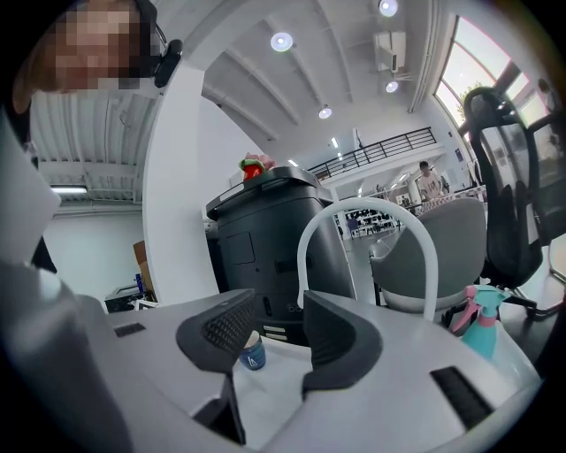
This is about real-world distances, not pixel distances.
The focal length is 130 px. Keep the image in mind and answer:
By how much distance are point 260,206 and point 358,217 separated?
6.319 metres

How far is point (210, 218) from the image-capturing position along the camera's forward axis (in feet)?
1.989

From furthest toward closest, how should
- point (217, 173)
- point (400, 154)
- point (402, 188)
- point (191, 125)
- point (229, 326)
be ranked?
point (402, 188) > point (400, 154) > point (217, 173) > point (191, 125) > point (229, 326)

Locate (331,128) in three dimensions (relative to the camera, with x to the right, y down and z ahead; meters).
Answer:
(2.077, -4.056, 4.843)

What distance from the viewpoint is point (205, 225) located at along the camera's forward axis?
857 mm

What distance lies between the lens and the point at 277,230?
0.455 meters

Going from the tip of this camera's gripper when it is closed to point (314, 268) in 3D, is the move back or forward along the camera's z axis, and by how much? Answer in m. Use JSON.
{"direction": "forward", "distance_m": 0.305}

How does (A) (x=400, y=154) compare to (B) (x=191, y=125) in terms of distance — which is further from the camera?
(A) (x=400, y=154)

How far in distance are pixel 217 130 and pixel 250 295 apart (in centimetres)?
287.8

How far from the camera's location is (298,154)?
19.948 feet

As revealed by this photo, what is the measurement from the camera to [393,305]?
0.400 m

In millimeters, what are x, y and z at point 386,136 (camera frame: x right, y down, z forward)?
(4273, -3581, 4117)

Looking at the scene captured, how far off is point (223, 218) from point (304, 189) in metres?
0.387

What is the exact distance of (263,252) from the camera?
47.2 centimetres

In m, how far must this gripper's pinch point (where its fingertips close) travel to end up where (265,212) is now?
0.384

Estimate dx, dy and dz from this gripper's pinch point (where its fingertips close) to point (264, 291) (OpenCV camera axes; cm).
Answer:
(-6.1, 20.8, 36.6)

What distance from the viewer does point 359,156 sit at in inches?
196.56

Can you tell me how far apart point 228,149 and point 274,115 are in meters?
4.066

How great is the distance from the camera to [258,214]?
487 millimetres

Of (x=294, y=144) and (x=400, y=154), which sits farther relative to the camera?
(x=294, y=144)

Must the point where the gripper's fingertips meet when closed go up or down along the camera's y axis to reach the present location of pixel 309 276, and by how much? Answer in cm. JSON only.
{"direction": "down", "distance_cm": 12.1}

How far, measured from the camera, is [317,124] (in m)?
4.844

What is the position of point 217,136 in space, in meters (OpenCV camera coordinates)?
(-1.162, -1.551, 2.009)

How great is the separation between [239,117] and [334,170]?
464.0 cm

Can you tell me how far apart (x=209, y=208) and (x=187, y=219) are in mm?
104

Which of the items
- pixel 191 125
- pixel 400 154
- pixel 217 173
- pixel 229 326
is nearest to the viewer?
pixel 229 326

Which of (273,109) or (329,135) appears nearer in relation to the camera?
(273,109)
